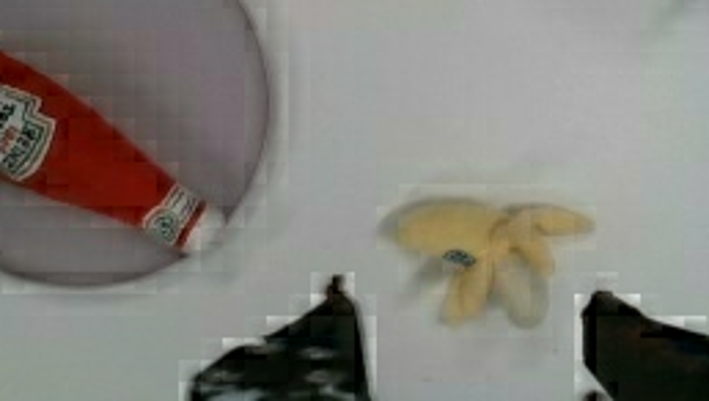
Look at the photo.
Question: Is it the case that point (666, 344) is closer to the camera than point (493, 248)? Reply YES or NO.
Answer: YES

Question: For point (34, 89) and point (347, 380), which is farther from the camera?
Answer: Point (34, 89)

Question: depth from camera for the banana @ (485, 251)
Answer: Approximately 0.580 meters

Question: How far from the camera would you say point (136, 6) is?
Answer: Approximately 0.539 meters

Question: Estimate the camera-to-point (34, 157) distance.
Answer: Approximately 0.493 meters

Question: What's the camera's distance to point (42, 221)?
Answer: Approximately 0.542 meters

